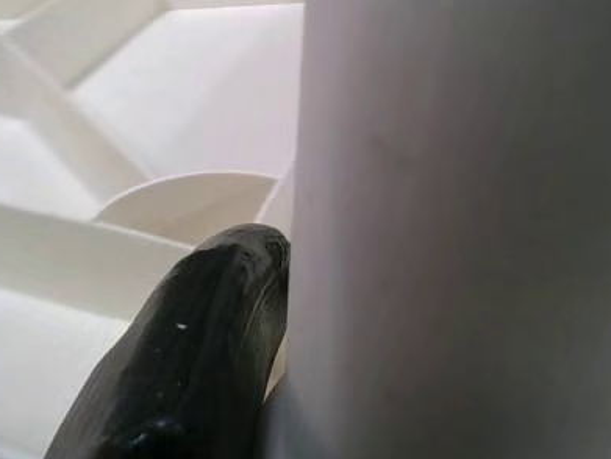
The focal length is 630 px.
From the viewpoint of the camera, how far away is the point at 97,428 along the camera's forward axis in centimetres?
6.1

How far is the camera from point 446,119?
50mm

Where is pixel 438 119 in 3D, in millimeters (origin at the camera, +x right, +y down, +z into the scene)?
(11, -9, 50)

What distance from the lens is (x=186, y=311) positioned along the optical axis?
0.069 m

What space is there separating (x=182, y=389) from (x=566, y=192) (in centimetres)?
3.9

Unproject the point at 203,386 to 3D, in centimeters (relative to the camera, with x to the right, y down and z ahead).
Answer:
(-1.0, 1.5, 6.3)

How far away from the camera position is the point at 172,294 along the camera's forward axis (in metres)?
0.072

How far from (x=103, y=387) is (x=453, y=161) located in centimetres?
4.0

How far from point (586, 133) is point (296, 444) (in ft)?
0.135

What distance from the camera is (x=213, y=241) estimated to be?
8.6cm

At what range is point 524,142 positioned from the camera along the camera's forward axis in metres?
0.048

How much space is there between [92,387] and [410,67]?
45mm

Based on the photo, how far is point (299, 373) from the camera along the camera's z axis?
0.064 meters

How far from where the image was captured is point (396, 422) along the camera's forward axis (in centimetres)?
5.7

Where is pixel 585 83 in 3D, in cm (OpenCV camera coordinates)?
(2.1, -1.1, 4.4)

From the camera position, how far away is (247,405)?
68mm
